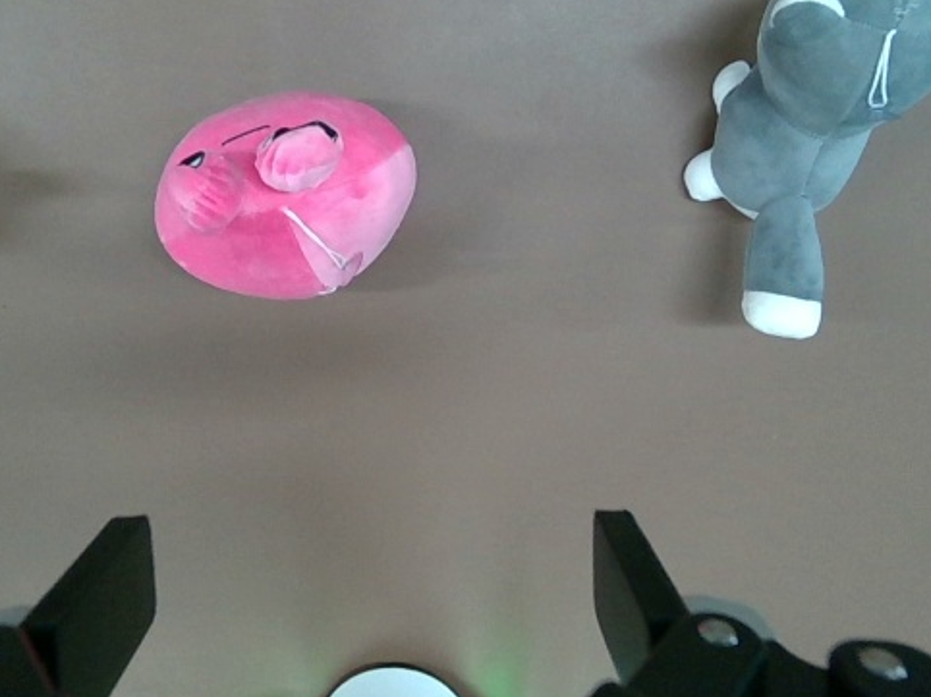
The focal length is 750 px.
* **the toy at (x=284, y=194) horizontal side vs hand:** left
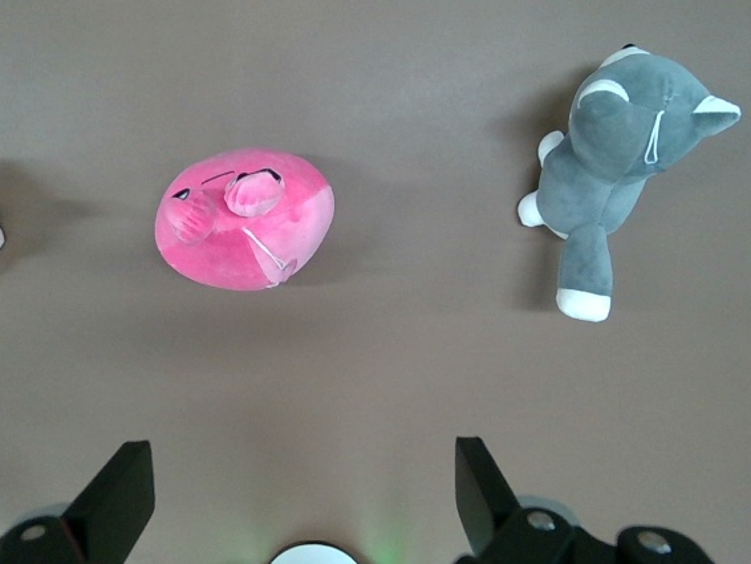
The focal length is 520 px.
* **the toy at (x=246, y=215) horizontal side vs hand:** left
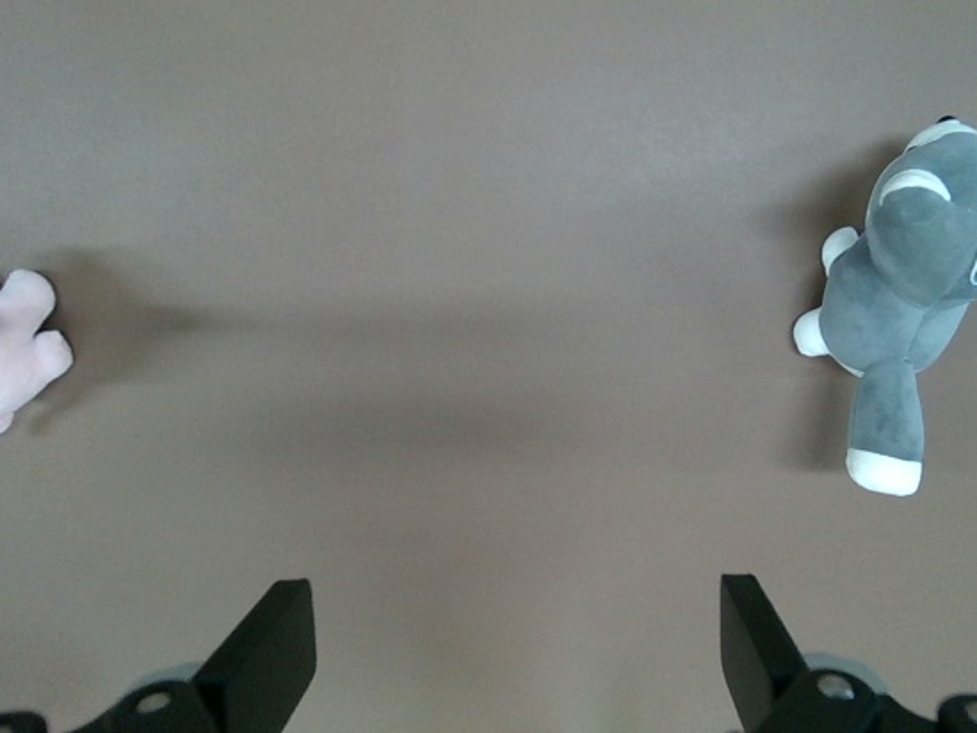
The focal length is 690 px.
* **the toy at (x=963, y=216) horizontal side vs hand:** right
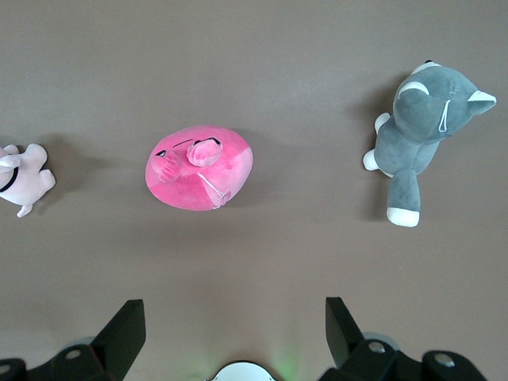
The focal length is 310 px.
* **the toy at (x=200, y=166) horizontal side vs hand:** left
